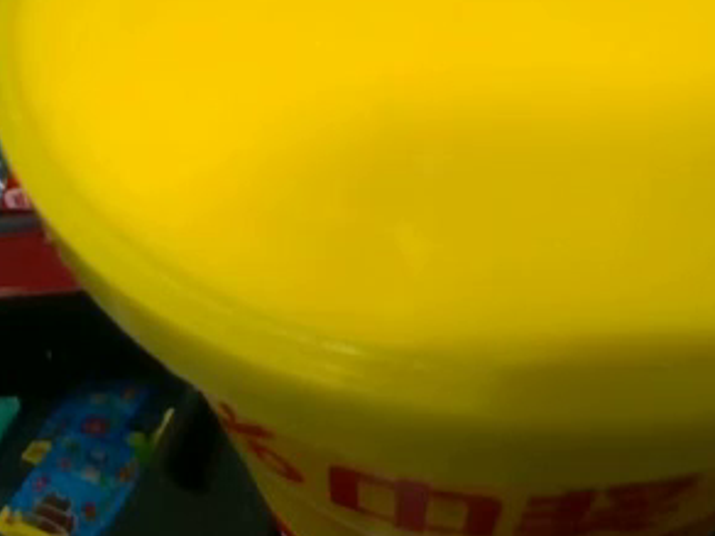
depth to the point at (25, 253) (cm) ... 52.6
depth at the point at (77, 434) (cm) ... 92.1
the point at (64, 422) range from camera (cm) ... 93.7
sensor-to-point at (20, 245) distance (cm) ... 52.5
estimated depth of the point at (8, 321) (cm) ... 103.5
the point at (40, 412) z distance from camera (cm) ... 99.3
